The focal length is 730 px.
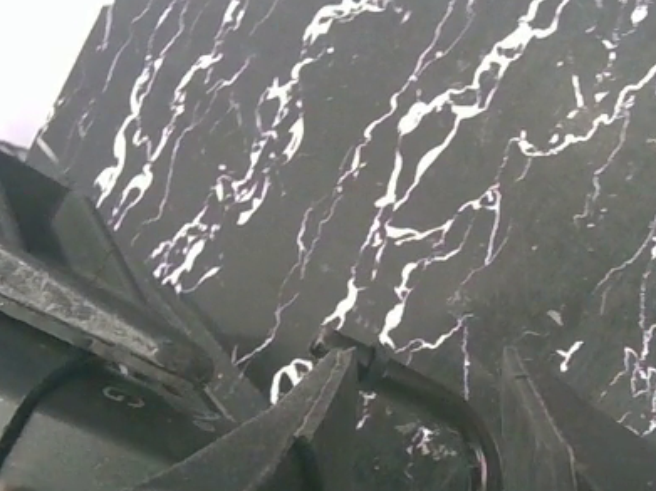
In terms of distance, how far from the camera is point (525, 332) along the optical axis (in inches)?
13.07

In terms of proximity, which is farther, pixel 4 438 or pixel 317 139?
pixel 317 139

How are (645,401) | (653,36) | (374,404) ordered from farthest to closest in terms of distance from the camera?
1. (374,404)
2. (653,36)
3. (645,401)

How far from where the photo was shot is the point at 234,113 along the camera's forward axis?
506 mm

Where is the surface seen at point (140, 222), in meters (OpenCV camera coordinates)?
(-0.132, -0.016, 0.552)

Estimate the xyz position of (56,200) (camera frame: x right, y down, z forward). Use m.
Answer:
(-0.059, -0.010, 0.172)

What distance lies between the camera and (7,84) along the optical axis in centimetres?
69.2

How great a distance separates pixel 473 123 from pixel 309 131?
0.12 m

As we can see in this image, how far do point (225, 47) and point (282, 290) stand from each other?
0.616ft

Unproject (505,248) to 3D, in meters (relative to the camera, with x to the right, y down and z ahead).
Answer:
(0.088, 0.002, 0.350)

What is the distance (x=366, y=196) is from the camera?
1.363 ft

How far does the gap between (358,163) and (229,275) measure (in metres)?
0.12

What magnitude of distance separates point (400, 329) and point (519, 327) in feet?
0.23

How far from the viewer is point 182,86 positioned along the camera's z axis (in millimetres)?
551

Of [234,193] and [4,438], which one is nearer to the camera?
[4,438]

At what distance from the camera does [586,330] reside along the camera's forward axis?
0.32 meters

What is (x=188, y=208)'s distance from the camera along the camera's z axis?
51.9 cm

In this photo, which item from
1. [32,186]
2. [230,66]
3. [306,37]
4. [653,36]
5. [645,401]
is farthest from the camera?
[230,66]

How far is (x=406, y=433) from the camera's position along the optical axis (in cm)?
36.8

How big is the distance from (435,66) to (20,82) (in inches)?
17.44

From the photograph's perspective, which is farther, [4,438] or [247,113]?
[247,113]

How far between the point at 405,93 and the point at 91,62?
0.33 meters

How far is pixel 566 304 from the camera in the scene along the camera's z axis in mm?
324
